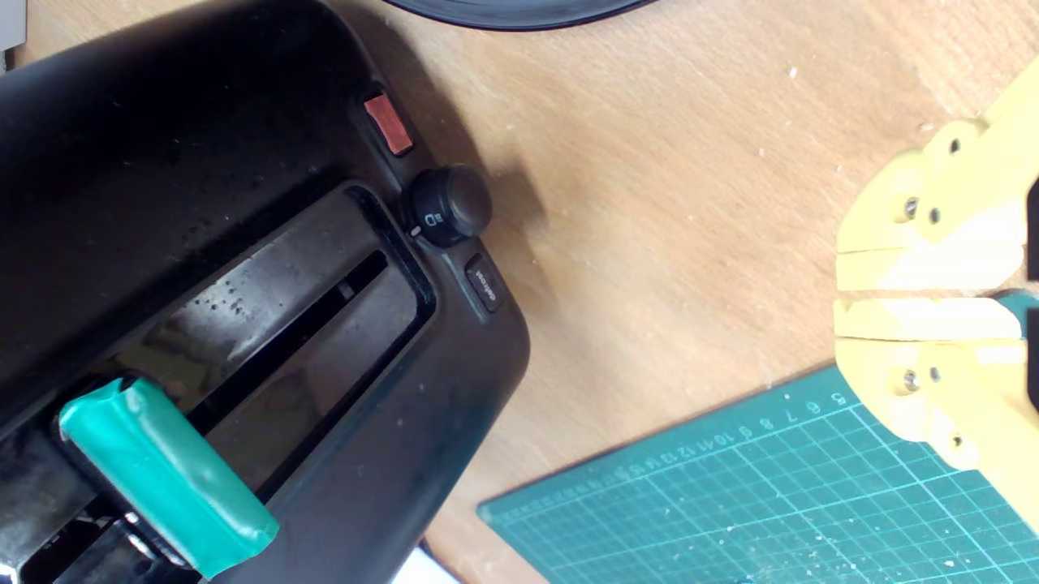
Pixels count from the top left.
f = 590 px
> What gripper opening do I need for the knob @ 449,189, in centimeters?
roughly 3.7 centimeters
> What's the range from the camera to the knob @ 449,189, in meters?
It's about 0.263 meters away.
